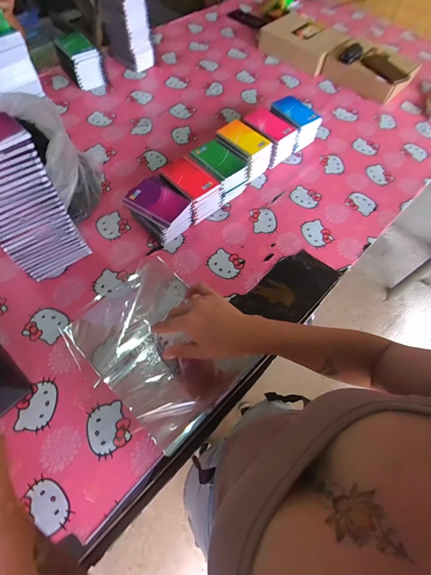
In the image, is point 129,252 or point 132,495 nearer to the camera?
point 132,495

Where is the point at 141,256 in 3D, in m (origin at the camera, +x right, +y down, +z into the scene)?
(-0.175, -0.074, 0.679)

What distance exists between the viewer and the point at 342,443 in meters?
0.241

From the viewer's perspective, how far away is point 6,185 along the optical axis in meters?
0.464

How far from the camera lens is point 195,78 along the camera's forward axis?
107.3cm

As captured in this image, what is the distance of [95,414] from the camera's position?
1.726 feet

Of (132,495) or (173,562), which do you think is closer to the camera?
(132,495)

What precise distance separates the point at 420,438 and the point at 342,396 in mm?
95

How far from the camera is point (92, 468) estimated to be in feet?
1.601

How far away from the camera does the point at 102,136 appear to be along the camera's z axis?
883mm

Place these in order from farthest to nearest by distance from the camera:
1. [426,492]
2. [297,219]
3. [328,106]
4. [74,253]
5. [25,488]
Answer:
[328,106]
[297,219]
[74,253]
[25,488]
[426,492]

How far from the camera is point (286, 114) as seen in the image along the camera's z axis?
840 millimetres

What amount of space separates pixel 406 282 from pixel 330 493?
186.1 centimetres

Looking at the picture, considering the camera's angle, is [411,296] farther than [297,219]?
Yes

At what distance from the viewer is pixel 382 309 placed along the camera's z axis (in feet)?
5.889

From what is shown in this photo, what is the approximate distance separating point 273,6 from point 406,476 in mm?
1786

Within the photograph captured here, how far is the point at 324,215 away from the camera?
0.794 m

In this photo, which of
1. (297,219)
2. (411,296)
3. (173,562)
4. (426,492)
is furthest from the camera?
(411,296)

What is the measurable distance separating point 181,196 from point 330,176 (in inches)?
18.91

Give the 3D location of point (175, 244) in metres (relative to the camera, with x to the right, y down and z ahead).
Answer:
(-0.098, -0.106, 0.708)

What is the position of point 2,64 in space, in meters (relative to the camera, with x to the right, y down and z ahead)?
(-0.614, -0.642, 0.828)

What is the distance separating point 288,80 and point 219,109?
307 mm

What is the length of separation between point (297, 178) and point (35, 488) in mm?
917
